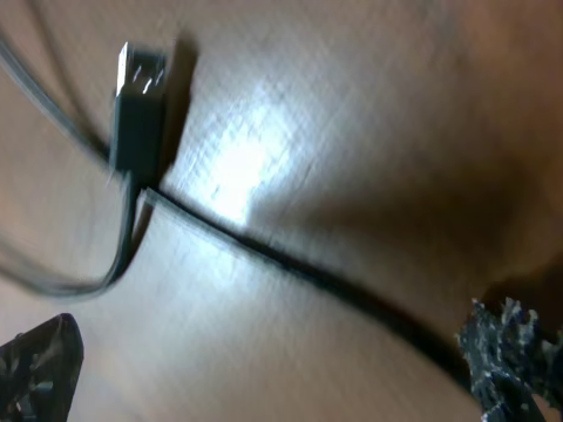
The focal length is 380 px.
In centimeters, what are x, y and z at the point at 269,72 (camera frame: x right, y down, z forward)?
(-0.4, -3.8, 10.4)

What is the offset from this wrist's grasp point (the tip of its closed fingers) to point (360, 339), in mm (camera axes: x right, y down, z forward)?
(29, 5, 23)

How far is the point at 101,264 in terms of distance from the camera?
0.523 ft

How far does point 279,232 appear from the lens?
0.388 ft

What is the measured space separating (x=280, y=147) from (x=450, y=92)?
0.04 meters

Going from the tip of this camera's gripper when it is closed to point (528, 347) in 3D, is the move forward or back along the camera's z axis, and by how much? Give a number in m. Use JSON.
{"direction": "back", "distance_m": 0.020}

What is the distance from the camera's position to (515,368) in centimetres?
7.8

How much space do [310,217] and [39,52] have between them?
0.12 metres

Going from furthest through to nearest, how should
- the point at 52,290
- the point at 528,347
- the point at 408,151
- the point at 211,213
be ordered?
the point at 52,290
the point at 211,213
the point at 408,151
the point at 528,347

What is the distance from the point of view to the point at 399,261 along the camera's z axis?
105 millimetres

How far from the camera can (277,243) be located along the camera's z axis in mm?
120

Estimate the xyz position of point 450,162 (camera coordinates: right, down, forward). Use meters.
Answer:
(0.040, -0.012, 0.093)

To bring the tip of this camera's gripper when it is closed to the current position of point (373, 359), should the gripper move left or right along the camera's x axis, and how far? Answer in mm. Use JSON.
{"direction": "right", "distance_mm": 33}

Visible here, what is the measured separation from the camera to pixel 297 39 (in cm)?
9.8

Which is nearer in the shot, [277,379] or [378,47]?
[378,47]

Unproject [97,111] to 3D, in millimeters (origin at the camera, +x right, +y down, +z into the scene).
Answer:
(-67, -36, 134)

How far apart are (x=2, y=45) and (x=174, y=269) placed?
113 mm

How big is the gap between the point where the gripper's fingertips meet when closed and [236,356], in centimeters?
5.3

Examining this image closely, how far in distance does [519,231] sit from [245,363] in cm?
10.0

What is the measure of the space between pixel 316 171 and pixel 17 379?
0.08 metres

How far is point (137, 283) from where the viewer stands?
15.4 centimetres

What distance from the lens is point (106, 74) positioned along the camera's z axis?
12.7cm

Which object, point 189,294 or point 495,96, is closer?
point 495,96

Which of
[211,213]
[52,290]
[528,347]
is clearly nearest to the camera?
[528,347]

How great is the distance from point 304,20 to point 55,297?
17.3cm

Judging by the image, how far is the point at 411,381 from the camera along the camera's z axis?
115 millimetres

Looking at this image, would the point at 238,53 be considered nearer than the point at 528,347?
No
